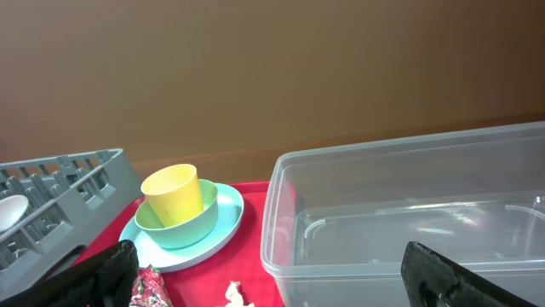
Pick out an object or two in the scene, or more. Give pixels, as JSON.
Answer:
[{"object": "clear tub", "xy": [409, 213]}]

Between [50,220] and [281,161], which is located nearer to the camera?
[281,161]

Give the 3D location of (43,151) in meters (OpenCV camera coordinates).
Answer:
(-0.612, -0.003, 0.741)

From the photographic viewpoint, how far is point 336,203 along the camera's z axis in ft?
1.223

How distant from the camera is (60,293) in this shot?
61mm

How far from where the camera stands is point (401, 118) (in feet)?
1.892

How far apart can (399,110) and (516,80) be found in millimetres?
209

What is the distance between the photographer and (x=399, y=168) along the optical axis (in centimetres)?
33.7

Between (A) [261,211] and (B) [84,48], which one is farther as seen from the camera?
(B) [84,48]

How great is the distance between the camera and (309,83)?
56.8 centimetres

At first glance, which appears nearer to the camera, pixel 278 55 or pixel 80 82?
pixel 278 55

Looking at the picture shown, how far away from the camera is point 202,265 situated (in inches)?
13.45

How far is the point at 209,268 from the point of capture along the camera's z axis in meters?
0.335

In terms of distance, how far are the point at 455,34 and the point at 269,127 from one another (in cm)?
39.3

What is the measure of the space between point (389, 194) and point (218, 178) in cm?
31.7

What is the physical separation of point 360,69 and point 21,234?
0.583 metres

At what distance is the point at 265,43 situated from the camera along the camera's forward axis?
544 millimetres

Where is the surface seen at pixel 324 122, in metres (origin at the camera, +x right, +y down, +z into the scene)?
(0.120, -0.066, 0.602)
